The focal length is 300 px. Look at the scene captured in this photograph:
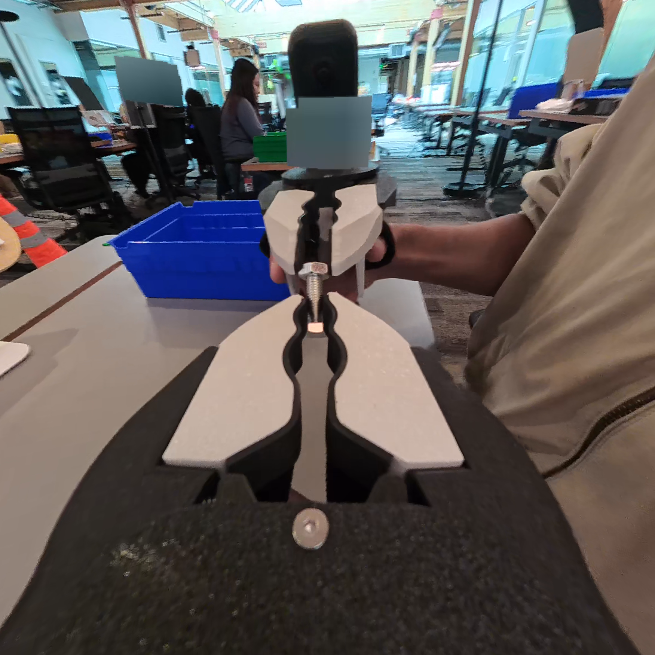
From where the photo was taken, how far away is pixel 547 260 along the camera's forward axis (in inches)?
12.02

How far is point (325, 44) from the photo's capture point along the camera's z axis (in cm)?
17.8

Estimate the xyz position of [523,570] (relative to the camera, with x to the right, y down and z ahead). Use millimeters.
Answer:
(29, 36, 47)

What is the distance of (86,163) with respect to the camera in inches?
89.31

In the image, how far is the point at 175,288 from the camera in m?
0.469

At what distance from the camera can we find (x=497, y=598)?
4.4cm

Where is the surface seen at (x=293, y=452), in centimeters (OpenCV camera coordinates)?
(-0.9, 3.1, 7.6)

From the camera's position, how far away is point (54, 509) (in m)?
0.235

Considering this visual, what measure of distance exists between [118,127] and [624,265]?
4.383 meters

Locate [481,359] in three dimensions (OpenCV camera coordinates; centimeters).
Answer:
(20.7, 4.2, 41.7)

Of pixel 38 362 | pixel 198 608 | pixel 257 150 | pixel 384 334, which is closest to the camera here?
pixel 198 608

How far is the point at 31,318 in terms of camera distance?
0.452 metres

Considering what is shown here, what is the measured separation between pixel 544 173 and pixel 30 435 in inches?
23.81

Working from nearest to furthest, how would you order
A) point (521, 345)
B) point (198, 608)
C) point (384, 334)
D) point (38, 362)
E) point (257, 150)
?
1. point (198, 608)
2. point (384, 334)
3. point (521, 345)
4. point (38, 362)
5. point (257, 150)

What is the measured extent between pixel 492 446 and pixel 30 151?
304.3 centimetres

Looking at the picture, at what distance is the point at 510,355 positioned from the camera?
348 mm

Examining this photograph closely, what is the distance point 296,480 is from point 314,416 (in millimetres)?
63

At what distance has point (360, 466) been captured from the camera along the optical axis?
0.232 feet

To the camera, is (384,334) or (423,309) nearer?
(384,334)

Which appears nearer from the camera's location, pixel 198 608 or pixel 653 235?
pixel 198 608

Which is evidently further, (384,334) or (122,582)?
(384,334)

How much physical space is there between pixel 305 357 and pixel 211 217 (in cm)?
39.9

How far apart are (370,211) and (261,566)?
155 mm
